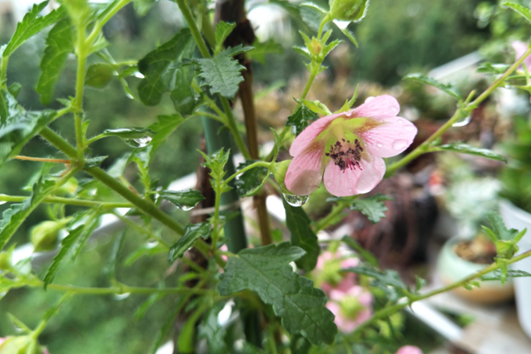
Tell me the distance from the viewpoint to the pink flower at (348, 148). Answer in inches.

5.3

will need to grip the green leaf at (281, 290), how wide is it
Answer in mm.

18

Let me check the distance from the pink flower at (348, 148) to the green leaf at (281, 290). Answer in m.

0.048

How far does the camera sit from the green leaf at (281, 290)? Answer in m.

0.120

